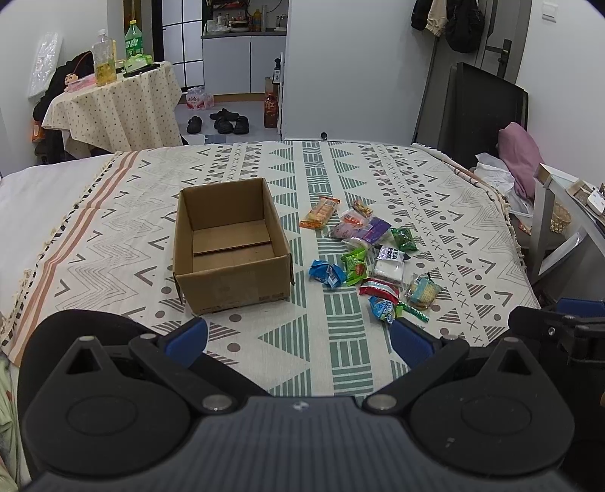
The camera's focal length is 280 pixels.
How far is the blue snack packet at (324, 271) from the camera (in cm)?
46.1
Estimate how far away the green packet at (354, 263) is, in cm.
47.2
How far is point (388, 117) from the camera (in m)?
1.696
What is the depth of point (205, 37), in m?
2.043
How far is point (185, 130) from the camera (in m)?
2.004
